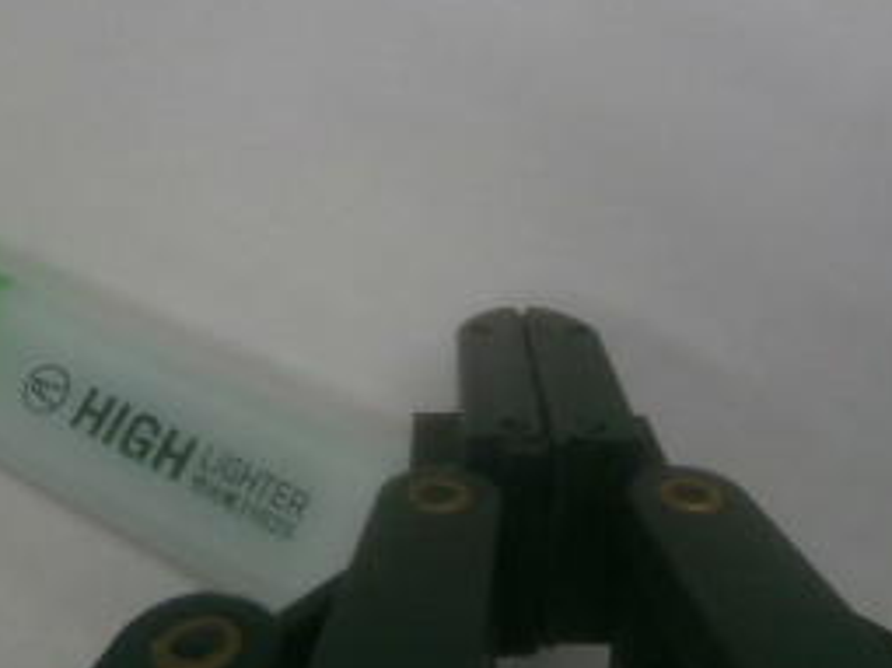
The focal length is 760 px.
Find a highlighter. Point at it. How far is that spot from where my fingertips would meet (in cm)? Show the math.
Where the fingertips would meet: at (509, 376), depth ≈ 11.2 cm
Highlighter: at (232, 477), depth ≈ 10.0 cm
Forward = object depth − fingertip depth = 10.0 − 11.2 = -1.2 cm
Right of the fingertips ≈ -3.7 cm
Down from the fingertips ≈ 1.2 cm
Total distance = √(forward² + right² + down²) = √((-1.2)² + (-3.7)² + 1.2²) = 4.1 cm
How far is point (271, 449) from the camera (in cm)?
10.2
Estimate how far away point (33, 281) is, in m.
0.128
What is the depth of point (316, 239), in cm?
12.5
